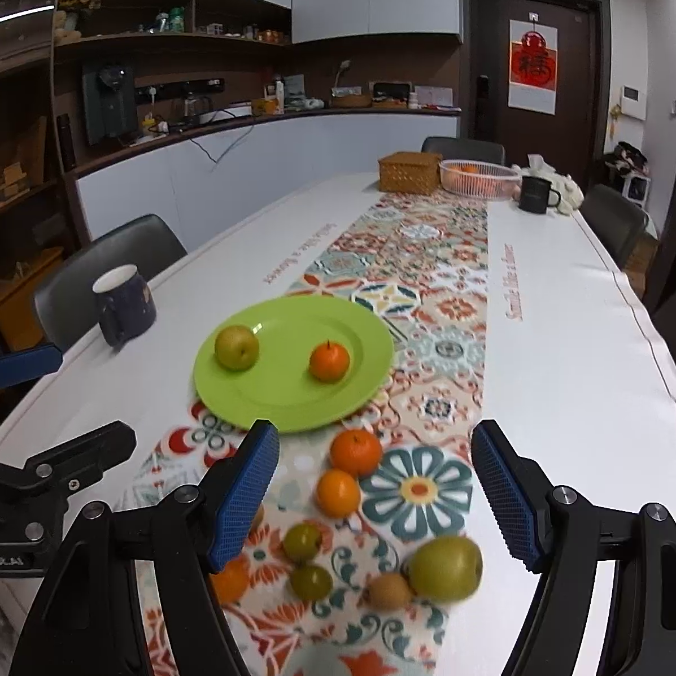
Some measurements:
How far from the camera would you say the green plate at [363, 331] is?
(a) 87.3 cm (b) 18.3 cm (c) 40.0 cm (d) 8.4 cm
(c) 40.0 cm

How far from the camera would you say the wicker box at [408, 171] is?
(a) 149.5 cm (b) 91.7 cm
(b) 91.7 cm

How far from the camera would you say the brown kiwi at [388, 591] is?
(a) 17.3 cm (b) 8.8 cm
(a) 17.3 cm

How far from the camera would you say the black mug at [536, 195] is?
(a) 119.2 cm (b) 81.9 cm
(b) 81.9 cm

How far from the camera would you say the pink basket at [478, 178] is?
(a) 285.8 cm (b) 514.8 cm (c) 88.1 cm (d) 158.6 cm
(c) 88.1 cm

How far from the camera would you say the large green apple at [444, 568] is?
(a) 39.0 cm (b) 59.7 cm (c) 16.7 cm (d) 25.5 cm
(c) 16.7 cm

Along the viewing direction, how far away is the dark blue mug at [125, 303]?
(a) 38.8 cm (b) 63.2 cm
(a) 38.8 cm

